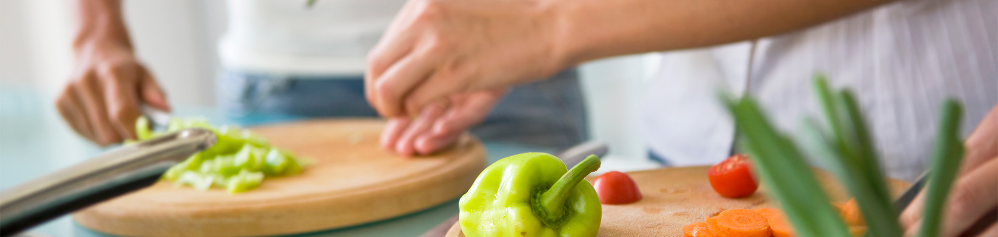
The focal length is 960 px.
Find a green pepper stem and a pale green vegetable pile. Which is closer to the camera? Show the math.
Green pepper stem: at (566, 187), depth ~ 55.0 cm
Pale green vegetable pile: at (225, 157), depth ~ 76.8 cm
Depths: 55.0 < 76.8
Closer: green pepper stem
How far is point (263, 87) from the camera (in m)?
1.09
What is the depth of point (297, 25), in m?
1.06
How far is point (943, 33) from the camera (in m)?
0.71
